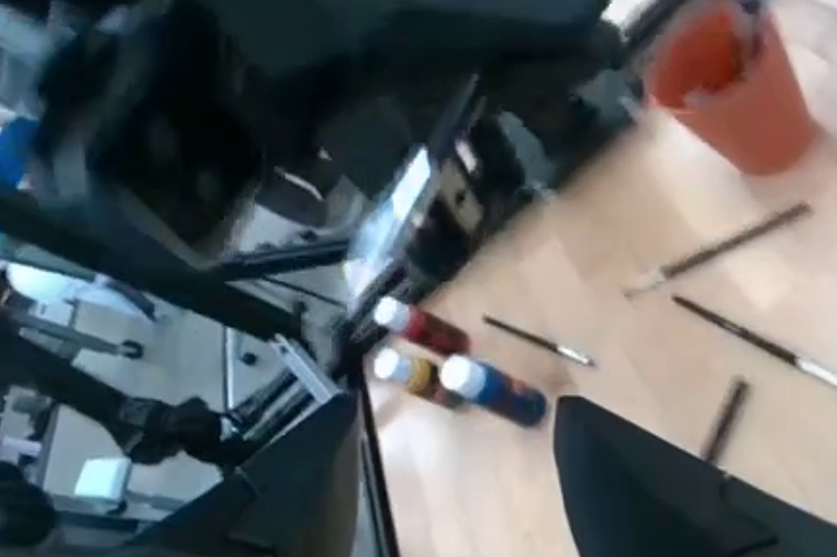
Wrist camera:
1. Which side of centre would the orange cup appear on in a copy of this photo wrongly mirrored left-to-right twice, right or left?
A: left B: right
B
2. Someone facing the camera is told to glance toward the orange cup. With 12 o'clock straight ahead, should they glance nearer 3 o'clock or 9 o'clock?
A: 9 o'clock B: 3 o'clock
A
